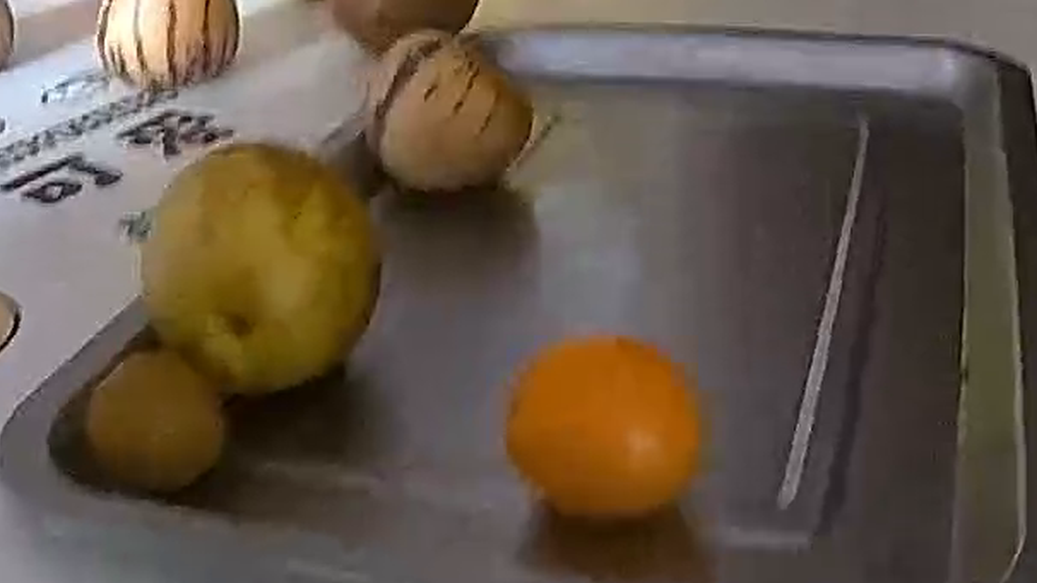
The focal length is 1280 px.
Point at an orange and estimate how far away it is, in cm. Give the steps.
Location: (601, 426)
Opposite edges: (503, 431), (705, 431)
Apparent size = 705 - 503 = 202 px
Physical size: about 3.5 cm
Depth = focal length * physical size / apparent size = 1280 * 3.5 / 202 = 22.2 cm
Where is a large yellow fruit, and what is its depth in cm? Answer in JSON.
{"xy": [262, 267], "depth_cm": 24.7}
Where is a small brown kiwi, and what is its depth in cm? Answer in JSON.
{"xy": [156, 421], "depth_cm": 23.8}
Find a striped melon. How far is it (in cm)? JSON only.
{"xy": [450, 110], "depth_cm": 34.0}
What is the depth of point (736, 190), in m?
0.355
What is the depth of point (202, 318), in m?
0.249
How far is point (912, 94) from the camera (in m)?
0.406
